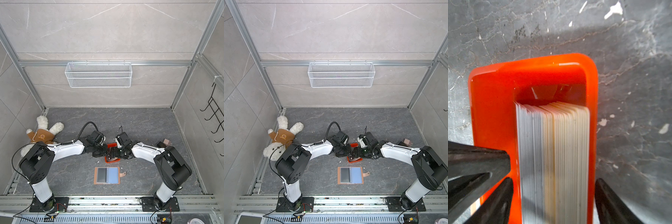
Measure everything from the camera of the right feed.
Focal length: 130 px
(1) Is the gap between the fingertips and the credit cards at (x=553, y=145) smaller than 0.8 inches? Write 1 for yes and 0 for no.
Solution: 0
